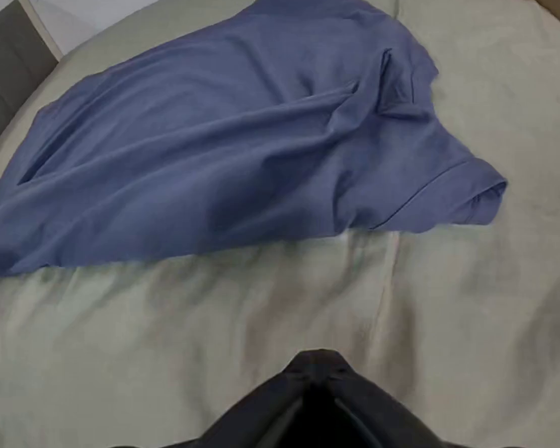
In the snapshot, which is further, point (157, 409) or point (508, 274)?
point (157, 409)

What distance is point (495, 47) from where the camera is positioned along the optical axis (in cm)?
22.0

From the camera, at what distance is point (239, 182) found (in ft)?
0.56

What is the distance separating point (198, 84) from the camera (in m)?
0.27

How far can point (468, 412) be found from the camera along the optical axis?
3.65 inches

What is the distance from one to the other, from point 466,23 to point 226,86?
31.0 centimetres

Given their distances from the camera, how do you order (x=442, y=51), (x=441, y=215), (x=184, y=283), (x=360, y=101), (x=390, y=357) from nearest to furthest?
(x=390, y=357) < (x=441, y=215) < (x=184, y=283) < (x=360, y=101) < (x=442, y=51)

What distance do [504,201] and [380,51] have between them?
0.19m

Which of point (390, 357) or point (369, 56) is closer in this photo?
point (390, 357)

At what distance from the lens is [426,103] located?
187 millimetres

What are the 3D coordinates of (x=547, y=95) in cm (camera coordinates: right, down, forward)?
(24.8, -12.9, 17.2)

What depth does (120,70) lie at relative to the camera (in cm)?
38.4

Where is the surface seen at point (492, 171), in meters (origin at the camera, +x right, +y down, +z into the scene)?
(0.131, -0.035, 0.143)

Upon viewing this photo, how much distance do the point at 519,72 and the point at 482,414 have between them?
305 millimetres

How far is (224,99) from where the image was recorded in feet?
0.81

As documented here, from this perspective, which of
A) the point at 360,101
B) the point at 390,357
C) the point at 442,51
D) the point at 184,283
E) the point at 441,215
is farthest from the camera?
the point at 442,51

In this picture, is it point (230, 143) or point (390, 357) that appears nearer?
point (390, 357)

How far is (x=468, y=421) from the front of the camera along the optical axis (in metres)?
0.09

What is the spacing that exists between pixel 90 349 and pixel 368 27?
410 mm

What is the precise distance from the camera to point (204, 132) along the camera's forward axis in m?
0.20

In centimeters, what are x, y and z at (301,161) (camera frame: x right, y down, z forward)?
(1.3, -3.9, 17.5)

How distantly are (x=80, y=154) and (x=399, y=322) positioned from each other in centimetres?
35.6

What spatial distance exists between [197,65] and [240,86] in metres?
0.10
